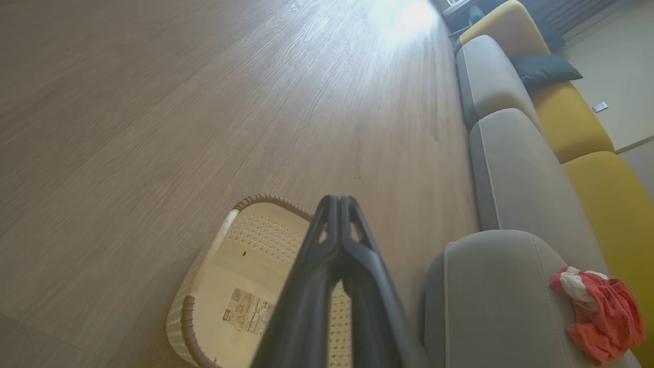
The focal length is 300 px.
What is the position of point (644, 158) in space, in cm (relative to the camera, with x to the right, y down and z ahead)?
(208.1, -16.1, 173.6)

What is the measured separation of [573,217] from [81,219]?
5.048 feet

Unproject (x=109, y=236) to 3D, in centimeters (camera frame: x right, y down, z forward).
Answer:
(-30.8, 7.3, 43.8)

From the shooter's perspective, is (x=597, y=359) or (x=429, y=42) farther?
(x=429, y=42)

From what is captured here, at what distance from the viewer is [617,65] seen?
2.209 meters

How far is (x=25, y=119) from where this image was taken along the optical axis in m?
0.427

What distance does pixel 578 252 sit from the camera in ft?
3.169

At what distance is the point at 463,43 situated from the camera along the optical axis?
8.502ft

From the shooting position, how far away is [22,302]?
353 mm

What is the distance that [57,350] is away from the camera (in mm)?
356

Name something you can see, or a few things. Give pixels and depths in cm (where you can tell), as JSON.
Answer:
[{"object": "clothing", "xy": [603, 316], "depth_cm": 50.3}, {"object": "seat", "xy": [495, 310], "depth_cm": 60.5}, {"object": "basket", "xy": [204, 297]}]

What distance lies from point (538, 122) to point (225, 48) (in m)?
1.973

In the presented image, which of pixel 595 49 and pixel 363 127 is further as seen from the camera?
pixel 595 49

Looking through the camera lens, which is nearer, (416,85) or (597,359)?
(597,359)

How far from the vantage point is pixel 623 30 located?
7.815 ft

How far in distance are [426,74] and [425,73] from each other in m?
0.023

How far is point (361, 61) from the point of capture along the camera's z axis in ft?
4.026

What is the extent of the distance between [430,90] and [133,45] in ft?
4.988
